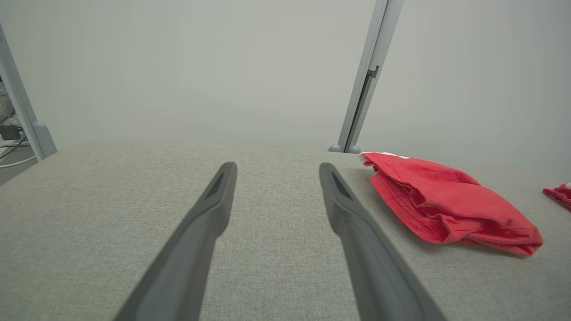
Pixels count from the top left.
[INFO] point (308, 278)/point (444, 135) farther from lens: Point (444, 135)
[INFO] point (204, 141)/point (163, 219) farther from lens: Point (204, 141)
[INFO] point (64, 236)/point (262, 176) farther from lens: Point (262, 176)
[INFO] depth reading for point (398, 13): 56.1cm
